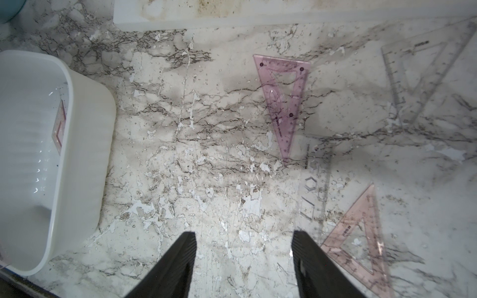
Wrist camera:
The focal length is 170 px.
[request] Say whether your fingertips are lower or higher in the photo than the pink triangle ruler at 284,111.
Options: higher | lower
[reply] lower
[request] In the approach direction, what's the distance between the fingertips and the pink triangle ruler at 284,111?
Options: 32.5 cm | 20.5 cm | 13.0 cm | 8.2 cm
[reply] 13.0 cm
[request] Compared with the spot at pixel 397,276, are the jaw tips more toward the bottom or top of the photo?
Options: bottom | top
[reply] top
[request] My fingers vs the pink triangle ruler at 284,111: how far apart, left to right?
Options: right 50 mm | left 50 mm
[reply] right 50 mm
